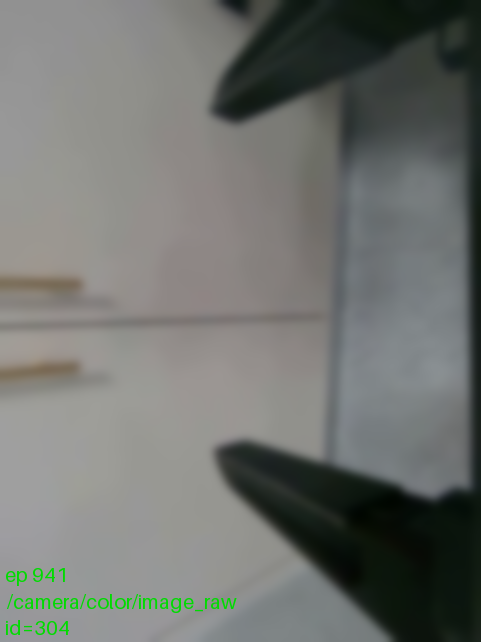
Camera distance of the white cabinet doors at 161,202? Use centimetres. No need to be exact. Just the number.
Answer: 49
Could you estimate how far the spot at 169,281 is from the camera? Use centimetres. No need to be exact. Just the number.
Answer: 51
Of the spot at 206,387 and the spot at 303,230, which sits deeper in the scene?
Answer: spot at 303,230
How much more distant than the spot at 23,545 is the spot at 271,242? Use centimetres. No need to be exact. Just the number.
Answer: 20
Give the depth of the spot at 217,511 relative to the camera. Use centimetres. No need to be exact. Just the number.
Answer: 59
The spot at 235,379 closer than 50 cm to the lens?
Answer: No
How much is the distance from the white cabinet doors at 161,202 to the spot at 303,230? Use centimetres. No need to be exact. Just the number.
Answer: 26
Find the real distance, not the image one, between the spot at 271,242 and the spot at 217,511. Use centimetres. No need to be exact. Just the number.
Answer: 38
